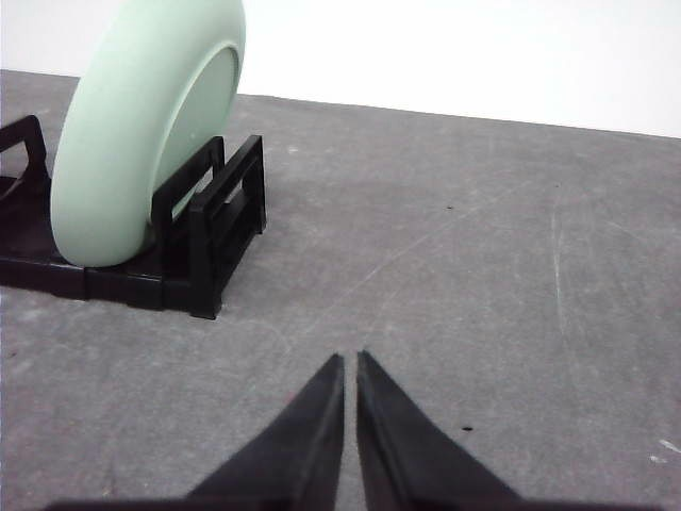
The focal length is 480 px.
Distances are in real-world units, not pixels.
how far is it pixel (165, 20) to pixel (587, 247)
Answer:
34.9cm
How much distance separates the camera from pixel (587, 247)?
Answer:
40.1cm
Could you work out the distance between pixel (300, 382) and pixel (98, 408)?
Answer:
10.0cm
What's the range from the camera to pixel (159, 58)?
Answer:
21.6cm
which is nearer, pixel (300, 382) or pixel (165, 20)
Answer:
Pixel (165, 20)
